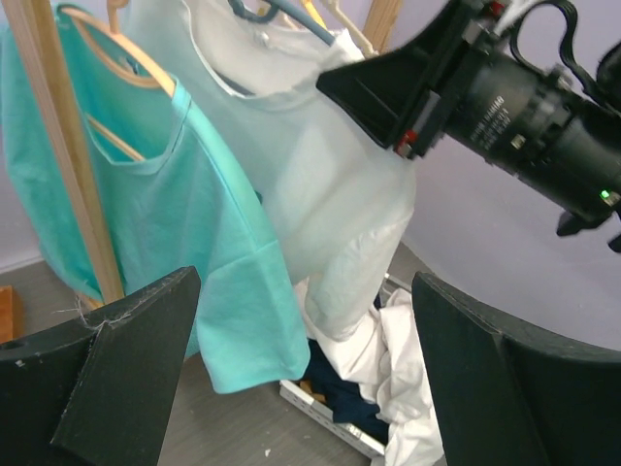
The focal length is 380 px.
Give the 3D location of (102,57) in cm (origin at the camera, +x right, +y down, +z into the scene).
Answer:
(-19.3, -16.4, 34.8)

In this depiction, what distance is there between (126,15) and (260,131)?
0.173 m

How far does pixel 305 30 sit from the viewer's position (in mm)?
298

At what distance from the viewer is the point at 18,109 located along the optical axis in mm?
424

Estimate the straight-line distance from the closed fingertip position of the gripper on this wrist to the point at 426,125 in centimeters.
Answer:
13.9

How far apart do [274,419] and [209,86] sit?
49.7 centimetres

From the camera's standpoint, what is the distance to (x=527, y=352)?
0.072 metres

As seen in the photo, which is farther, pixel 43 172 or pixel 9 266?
pixel 9 266

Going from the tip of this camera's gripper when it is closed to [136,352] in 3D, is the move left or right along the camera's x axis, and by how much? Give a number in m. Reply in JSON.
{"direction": "left", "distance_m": 0.042}

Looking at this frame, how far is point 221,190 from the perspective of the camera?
307mm

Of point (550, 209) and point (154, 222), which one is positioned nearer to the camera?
point (154, 222)

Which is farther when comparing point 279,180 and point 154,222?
point 154,222

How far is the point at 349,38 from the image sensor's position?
27.3 cm

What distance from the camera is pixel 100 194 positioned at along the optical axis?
1.381 feet

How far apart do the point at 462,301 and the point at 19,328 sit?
727 mm

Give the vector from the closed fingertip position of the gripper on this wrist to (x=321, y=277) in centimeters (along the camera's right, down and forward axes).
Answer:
(1.4, 2.9, 26.6)

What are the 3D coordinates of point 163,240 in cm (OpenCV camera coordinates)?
(-16.0, 0.6, 41.2)

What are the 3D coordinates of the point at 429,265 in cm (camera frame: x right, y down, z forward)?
(27.8, 7.2, 89.1)

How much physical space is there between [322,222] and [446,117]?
0.555 ft

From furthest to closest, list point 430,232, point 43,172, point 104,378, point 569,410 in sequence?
point 430,232 → point 43,172 → point 104,378 → point 569,410

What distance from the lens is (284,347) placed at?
0.350m

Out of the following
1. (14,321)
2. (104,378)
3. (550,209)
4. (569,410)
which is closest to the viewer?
(569,410)

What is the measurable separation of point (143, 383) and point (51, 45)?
0.949 ft

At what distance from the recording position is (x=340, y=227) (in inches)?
14.27

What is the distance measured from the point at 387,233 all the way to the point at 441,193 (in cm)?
58.0

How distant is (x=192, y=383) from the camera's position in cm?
61.2

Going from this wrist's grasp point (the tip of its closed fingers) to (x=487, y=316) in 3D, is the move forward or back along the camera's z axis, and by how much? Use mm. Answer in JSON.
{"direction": "back", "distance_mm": 52}
